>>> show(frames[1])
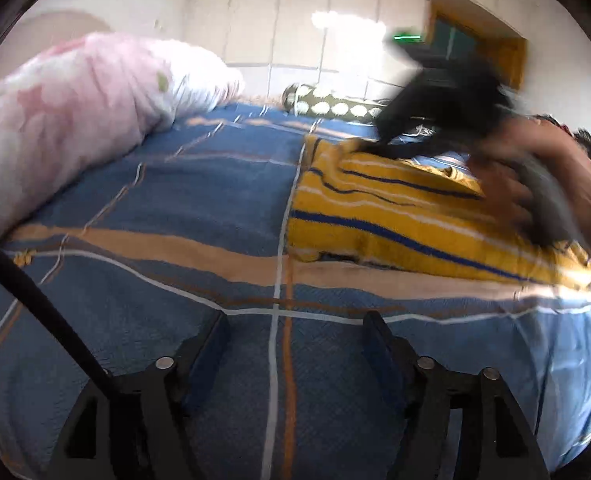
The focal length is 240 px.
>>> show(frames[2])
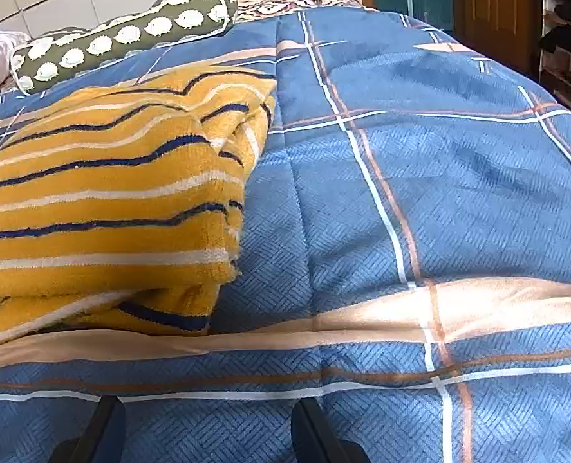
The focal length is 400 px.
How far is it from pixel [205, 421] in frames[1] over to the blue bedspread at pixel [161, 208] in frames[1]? 7.1 inches
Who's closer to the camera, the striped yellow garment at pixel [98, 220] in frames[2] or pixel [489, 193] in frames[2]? The striped yellow garment at pixel [98, 220] in frames[2]
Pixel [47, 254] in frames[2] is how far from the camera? 5.6 inches
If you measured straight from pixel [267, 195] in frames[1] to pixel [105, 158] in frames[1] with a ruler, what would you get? 10.4 inches
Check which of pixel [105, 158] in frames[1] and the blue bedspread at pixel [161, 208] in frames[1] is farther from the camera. Pixel [105, 158] in frames[1]
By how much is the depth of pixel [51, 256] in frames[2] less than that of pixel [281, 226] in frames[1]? 2.0 inches
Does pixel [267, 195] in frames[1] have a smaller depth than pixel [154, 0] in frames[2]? Yes
